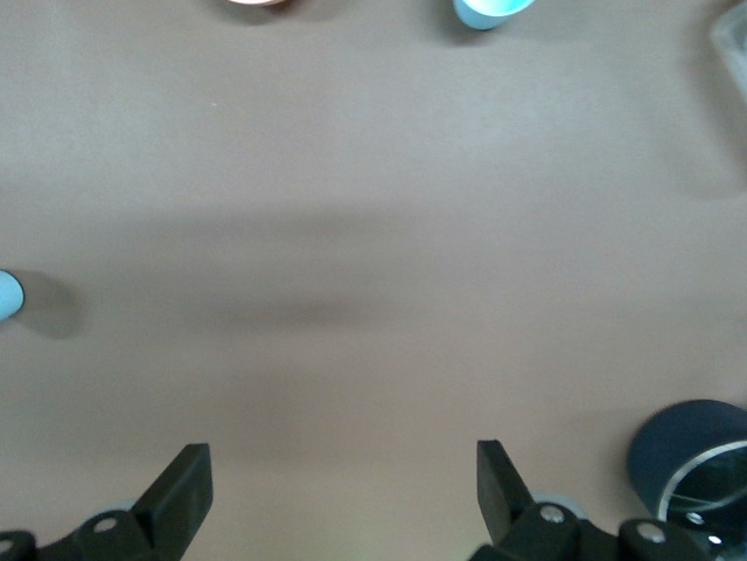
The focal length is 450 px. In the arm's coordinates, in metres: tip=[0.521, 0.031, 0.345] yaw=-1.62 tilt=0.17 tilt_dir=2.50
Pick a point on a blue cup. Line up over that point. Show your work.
Blue cup: at (491, 18)
Spot straight below the gripper: (393, 256)
Offset right in the picture ≈ 0.088 m
Offset up in the picture ≈ 0.223 m
Picture right, in the arm's axes = (cos(yaw), sin(yaw)) = (cos(-1.62), sin(-1.62)) = (-0.049, -0.999)
Picture up, in the arm's axes = (-sin(yaw), cos(yaw)) = (0.999, -0.049)
Move = offset right · picture right + offset up · picture up = 0.088 · (-0.049, -0.999) + 0.223 · (0.999, -0.049) = (0.218, -0.099) m
New position = tip + move = (0.521, 0.031) + (0.218, -0.099) = (0.739, -0.068) m
Distance to move = √(0.218² + (-0.099)²) = 0.239 m
Lined up before the move (within 0.02 m)? 0.239 ≥ 0.02, so no
